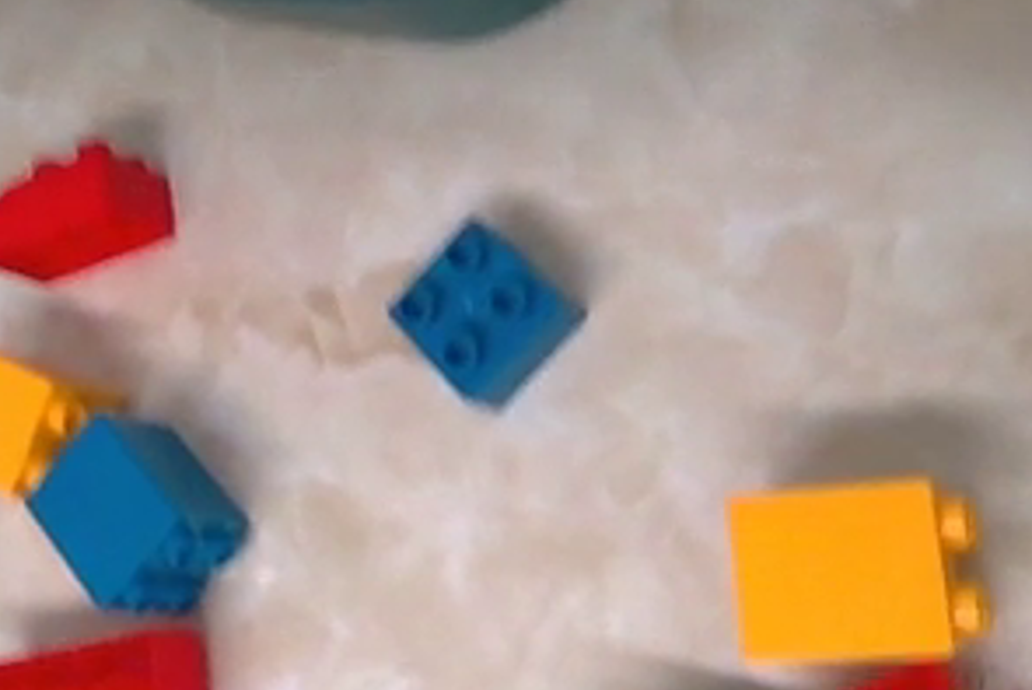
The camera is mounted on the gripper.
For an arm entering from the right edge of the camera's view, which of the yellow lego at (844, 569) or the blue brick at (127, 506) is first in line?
the yellow lego
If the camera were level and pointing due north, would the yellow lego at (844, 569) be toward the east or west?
east
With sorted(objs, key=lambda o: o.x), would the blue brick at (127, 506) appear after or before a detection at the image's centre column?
before
